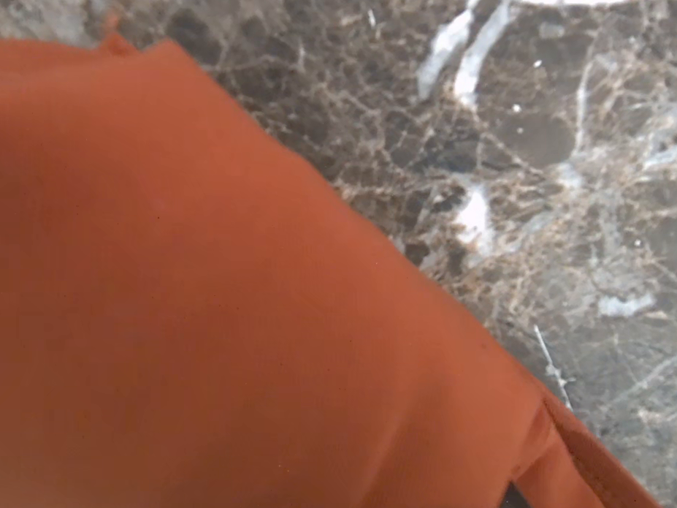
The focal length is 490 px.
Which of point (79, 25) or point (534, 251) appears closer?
point (79, 25)

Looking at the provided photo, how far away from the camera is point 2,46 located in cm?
8.6

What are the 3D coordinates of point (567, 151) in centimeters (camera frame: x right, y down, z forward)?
(5.3, -2.3, 11.3)

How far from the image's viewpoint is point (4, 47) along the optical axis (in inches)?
3.37

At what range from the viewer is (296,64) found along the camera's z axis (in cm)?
9.7

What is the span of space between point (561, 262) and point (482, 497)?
0.200 feet

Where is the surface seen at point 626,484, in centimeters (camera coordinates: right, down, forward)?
(7.0, 5.2, 12.4)

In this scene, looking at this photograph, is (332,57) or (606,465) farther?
(606,465)

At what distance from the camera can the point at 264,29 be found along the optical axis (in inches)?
3.73

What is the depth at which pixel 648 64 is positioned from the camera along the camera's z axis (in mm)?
112

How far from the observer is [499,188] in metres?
0.111

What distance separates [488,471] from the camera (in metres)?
0.081

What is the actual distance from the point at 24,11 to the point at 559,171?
0.375 feet

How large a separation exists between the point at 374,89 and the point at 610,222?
66 millimetres

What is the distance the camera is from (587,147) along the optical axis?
0.113 metres

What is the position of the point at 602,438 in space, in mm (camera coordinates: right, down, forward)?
(69, 45, 131)

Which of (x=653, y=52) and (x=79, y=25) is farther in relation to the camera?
(x=653, y=52)

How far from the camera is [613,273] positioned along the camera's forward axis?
0.122m

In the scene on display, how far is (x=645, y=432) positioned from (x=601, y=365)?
0.95 inches

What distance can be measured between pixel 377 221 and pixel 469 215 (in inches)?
0.86
